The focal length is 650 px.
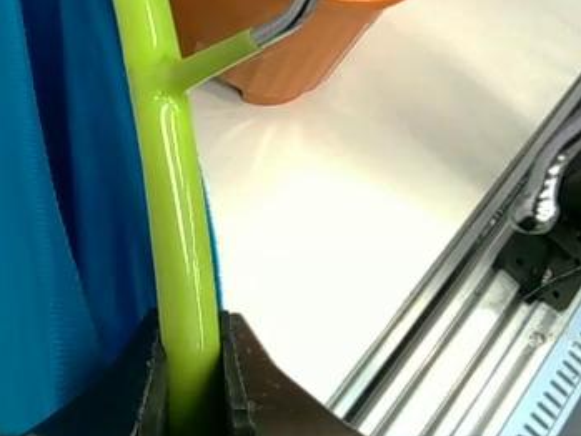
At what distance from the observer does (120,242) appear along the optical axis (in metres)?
0.155

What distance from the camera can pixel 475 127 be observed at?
2.018ft

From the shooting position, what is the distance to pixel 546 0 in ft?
2.317

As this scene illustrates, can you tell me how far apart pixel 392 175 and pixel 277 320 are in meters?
0.168

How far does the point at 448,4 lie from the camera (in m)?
0.661

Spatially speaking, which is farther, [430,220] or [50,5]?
[430,220]

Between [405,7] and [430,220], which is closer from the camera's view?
[430,220]

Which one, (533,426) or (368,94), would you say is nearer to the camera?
(533,426)

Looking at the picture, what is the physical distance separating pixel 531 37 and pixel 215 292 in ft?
2.125

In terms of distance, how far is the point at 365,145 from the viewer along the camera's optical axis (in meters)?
0.570

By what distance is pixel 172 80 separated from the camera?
112 millimetres

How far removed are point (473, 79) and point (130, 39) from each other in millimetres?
568

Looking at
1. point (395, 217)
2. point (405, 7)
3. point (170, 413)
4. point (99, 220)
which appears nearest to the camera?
point (170, 413)

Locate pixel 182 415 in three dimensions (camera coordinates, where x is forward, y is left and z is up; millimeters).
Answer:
(109, 19, -34)

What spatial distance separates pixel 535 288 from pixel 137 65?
1.665 feet

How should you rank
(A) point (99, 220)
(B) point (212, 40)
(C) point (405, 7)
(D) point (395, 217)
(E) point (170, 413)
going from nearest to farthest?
(E) point (170, 413) < (A) point (99, 220) < (B) point (212, 40) < (D) point (395, 217) < (C) point (405, 7)

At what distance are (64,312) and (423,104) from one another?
516 millimetres

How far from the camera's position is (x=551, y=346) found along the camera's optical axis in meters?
0.556

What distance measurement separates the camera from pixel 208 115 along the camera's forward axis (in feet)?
1.741

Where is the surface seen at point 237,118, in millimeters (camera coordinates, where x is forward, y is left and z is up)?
(538, 45, 81)

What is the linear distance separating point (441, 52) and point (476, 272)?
8.45 inches

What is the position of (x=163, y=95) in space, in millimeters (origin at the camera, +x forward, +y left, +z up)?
(113, 22, 21)

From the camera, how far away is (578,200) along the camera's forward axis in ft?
1.864
